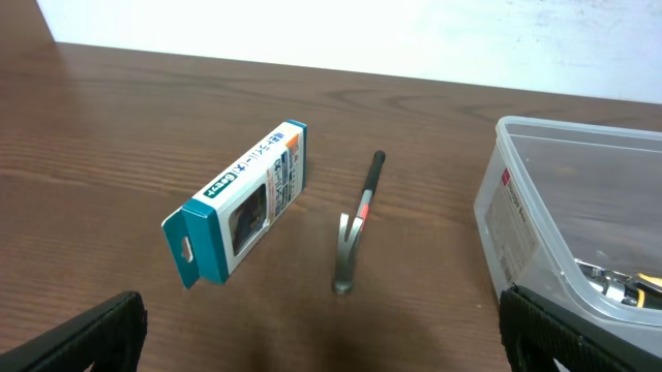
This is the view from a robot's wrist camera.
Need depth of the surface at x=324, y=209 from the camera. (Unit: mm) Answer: Depth: 334 millimetres.
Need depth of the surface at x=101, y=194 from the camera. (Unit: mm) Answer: Depth: 328 millimetres.
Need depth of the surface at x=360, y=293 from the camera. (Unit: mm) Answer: Depth: 265 millimetres.
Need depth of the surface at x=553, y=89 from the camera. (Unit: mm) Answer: Depth: 577 millimetres.
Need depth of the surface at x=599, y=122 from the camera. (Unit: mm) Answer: Depth: 512 millimetres.
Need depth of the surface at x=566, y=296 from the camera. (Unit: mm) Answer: Depth: 175 millimetres.
